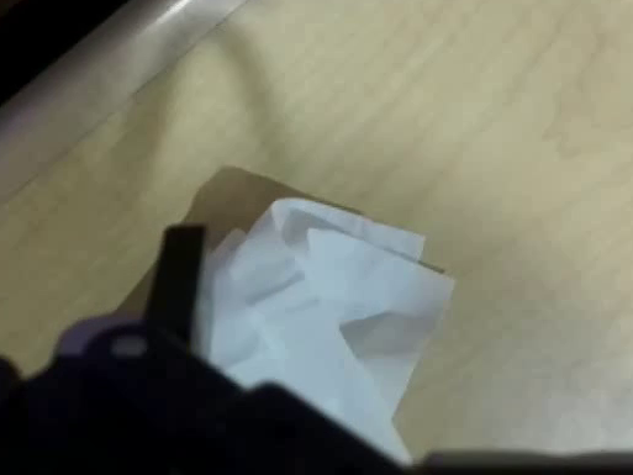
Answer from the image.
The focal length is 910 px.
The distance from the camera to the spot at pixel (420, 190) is 299 mm.
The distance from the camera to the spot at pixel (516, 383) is 310 mm.
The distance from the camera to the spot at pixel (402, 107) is 295 mm.
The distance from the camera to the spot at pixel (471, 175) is 300 mm.
